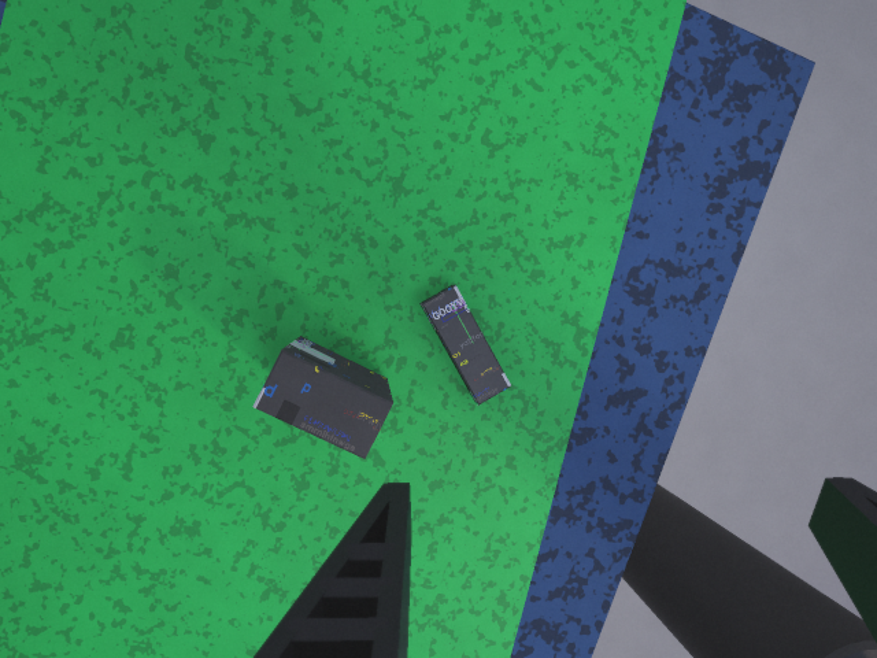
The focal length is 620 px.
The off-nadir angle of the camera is 8 degrees.
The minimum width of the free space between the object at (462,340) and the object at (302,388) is 32 millimetres.
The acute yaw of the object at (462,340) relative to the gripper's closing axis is 61 degrees.
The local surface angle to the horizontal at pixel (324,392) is 0 degrees.
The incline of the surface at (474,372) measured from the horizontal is 0 degrees.
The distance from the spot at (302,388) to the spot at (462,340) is 90 millimetres.
